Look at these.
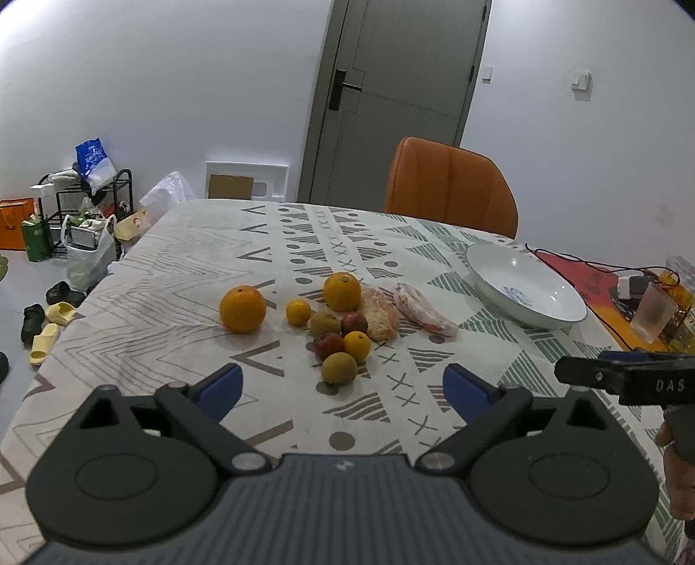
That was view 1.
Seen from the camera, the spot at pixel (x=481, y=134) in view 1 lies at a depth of 151 cm.
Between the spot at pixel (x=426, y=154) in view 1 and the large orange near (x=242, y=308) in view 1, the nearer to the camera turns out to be the large orange near (x=242, y=308) in view 1.
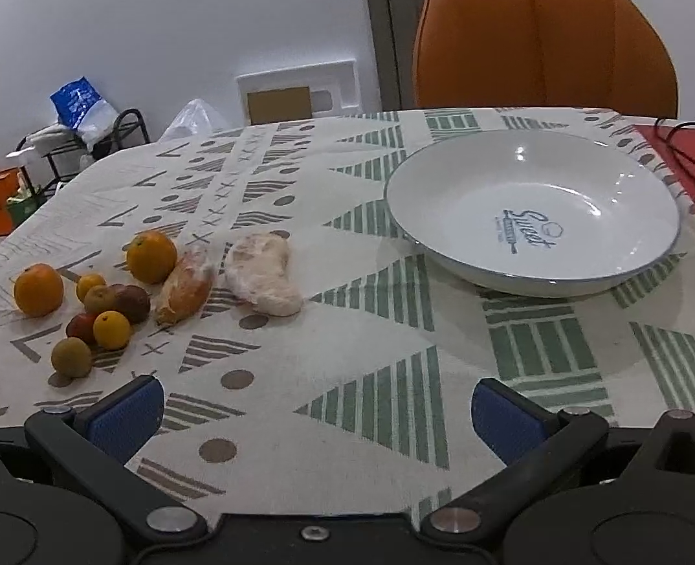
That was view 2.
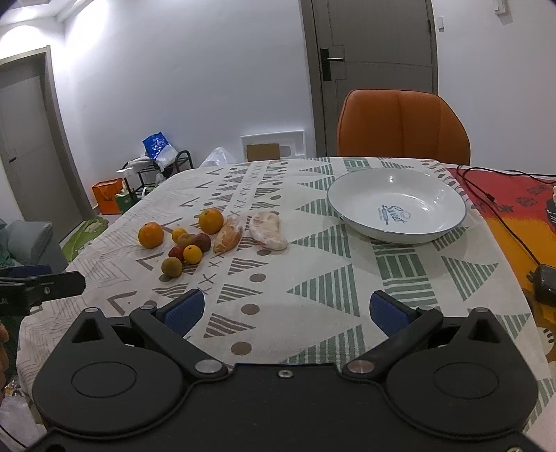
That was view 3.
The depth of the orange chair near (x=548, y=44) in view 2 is 71 cm.
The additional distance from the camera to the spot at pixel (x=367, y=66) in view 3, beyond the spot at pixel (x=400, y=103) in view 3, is 64 cm.
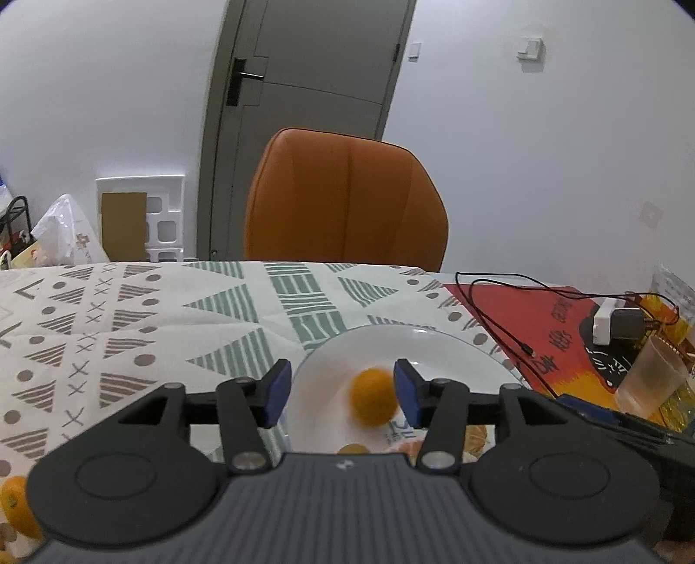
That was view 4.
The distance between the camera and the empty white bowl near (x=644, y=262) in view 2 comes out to 24 cm.
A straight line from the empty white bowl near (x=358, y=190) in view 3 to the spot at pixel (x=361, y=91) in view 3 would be 54 cm long.
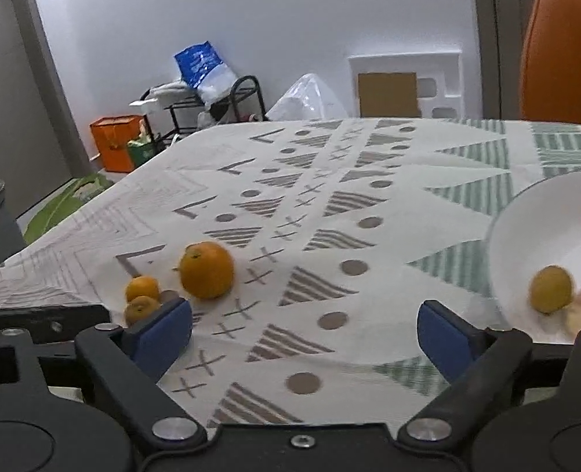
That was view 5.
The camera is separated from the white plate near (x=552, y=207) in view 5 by 25 cm.
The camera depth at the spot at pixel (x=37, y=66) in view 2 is 171 cm.
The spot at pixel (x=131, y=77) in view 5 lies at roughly 228 cm from the camera.
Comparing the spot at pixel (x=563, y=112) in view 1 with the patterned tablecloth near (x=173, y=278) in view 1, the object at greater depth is the spot at pixel (x=563, y=112) in view 1.
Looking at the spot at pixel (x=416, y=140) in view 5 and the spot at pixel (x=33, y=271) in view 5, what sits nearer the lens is the spot at pixel (x=33, y=271) in view 5.
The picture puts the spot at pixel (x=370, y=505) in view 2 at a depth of 19 cm.
